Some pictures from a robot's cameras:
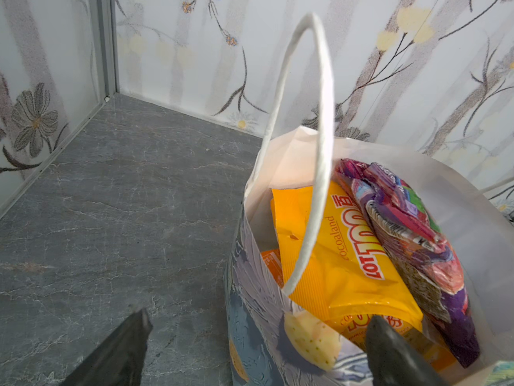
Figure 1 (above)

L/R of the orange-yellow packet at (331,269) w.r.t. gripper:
Right
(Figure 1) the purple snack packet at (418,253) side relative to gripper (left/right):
Right
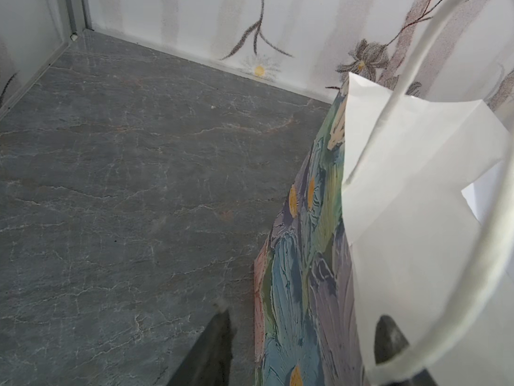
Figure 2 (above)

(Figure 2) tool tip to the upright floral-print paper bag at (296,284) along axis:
59 millimeters
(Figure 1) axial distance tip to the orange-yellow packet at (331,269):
66 millimeters
